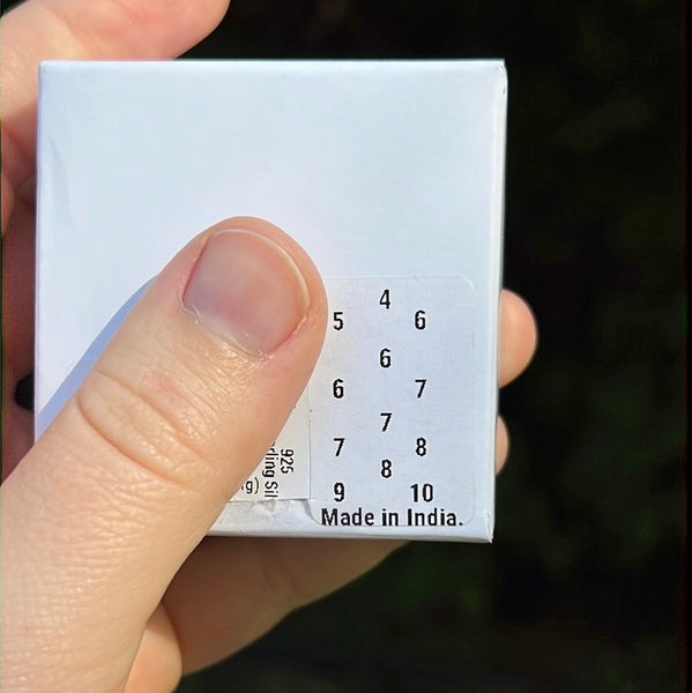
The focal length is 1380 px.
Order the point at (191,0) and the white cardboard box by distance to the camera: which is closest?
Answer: The white cardboard box.
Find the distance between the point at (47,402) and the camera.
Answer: Around 0.179 m.
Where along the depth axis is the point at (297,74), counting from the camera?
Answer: Around 0.176 m.
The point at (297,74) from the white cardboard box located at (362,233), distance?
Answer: Around 0.022 m.
